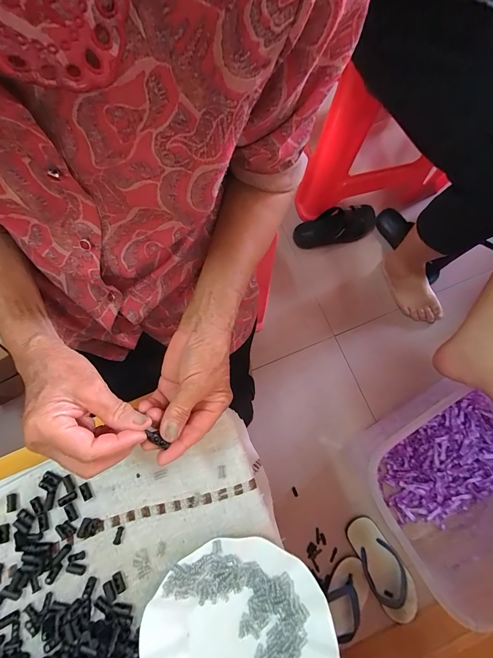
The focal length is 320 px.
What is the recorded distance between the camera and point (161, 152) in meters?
0.238

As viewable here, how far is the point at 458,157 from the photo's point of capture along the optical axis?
0.543 metres

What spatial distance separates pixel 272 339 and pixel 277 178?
23.54 inches

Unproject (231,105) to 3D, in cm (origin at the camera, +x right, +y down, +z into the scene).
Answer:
(-0.9, -13.7, 19.4)

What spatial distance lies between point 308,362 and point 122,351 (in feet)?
1.900

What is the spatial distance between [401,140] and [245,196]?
1057mm

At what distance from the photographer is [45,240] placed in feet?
1.019

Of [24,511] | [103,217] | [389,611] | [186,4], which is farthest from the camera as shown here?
[389,611]

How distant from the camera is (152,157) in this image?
24.2 cm

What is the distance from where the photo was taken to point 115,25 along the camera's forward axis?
161 mm

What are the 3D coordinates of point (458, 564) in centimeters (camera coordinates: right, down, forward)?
(51.6, 57.3, 77.2)

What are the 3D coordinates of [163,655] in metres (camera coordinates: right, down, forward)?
(-0.082, 0.322, 0.313)

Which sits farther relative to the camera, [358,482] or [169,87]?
[358,482]

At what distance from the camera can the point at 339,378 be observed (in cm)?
88.3

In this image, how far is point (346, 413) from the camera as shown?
0.859 metres

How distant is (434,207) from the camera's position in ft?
2.105

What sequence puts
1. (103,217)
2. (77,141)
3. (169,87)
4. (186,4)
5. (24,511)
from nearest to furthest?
(186,4), (169,87), (77,141), (103,217), (24,511)

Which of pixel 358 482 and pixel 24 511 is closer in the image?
pixel 24 511

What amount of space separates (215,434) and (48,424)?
0.587ft

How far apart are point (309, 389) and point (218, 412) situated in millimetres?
607

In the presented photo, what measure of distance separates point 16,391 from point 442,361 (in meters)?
1.005

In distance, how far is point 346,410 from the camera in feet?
2.827

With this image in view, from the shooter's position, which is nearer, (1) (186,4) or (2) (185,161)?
(1) (186,4)
